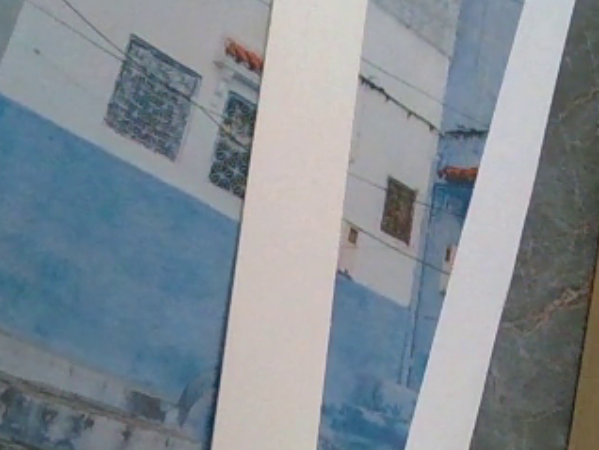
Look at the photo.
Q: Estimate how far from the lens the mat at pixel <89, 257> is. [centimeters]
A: 13.8 centimeters
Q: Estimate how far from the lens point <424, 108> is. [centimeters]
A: 19.1 centimeters
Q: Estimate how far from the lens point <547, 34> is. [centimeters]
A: 22.1 centimeters
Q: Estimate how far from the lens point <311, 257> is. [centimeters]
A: 16.6 centimeters
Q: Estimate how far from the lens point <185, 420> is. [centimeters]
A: 14.3 centimeters
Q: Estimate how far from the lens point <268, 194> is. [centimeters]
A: 16.2 centimeters
